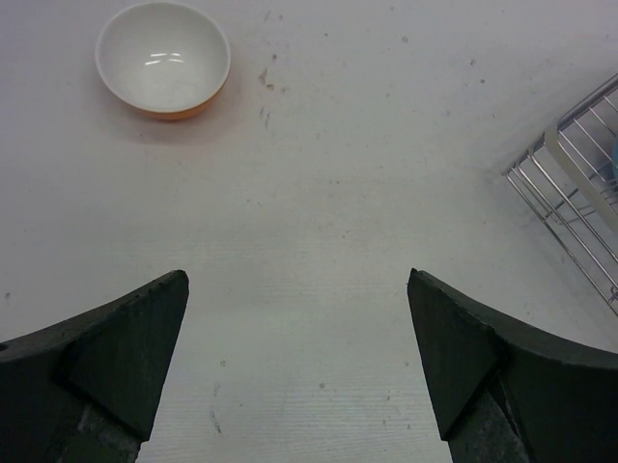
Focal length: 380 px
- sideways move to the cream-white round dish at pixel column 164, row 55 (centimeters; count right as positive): -14.1
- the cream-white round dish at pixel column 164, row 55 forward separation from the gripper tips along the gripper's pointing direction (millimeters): 305
